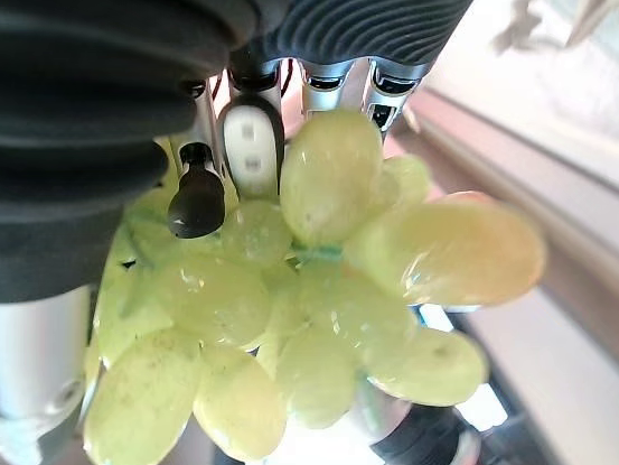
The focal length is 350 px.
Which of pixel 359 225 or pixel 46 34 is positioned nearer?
pixel 46 34

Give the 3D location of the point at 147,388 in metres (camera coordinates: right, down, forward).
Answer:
(-0.042, 0.040, 0.086)

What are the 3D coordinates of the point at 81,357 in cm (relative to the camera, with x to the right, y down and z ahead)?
(-5.2, 2.9, 7.7)

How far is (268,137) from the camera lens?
0.347 feet

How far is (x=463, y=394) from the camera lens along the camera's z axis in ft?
0.377

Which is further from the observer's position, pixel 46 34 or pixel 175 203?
pixel 175 203

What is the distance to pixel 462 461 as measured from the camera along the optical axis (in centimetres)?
22.3

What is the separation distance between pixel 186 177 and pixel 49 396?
6.6cm

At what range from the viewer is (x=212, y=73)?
71mm

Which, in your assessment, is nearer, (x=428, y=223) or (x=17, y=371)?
(x=17, y=371)

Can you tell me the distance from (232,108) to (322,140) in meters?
0.027

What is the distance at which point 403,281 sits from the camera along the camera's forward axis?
93mm

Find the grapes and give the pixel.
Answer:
(325,273)

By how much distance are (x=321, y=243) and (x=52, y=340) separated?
0.228ft

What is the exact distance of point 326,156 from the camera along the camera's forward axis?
0.102 m

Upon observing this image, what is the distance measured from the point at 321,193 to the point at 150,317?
2.50 inches

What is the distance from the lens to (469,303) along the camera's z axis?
93mm

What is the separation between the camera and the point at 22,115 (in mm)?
43
